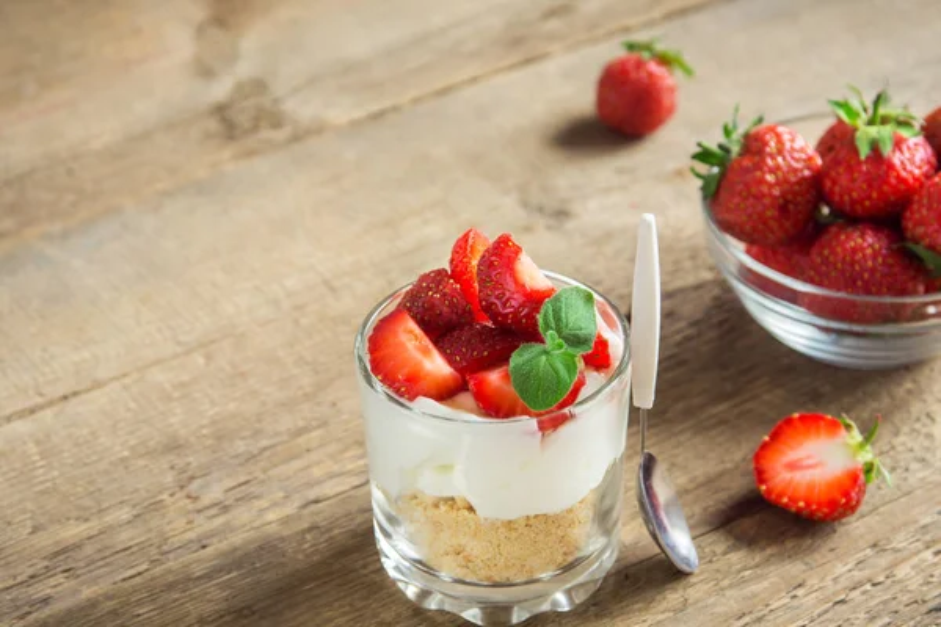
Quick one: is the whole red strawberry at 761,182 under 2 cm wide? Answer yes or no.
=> no
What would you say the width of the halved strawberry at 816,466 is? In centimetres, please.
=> 3.2
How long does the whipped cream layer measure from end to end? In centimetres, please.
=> 6.8
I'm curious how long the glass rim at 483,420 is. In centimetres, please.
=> 7.4
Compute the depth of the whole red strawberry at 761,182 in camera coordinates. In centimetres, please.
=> 64.8
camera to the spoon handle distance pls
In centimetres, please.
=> 55.8
